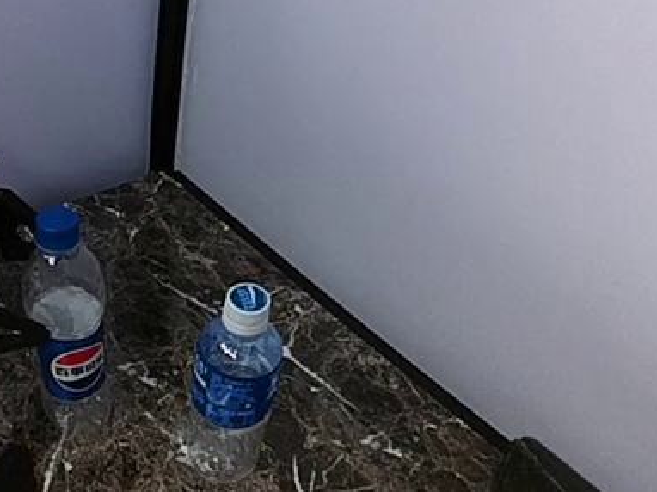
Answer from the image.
Pushing the blue cap at 57,224 in a straight line until it touches the bottle at 239,350: which way does the blue cap at 57,224 travel in the camera's view, left or right?
Options: left | right

right

Would a block dropped immediately to the image-left of the blue cap at 57,224 crowd the space between the blue cap at 57,224 and the bottle at 239,350?
Options: no | yes

no

To drag a selection box from the center of the bottle at 239,350 to the center of the blue cap at 57,224 in top-origin pixel coordinates, would the y displacement be positive or negative?
Options: negative | positive

negative

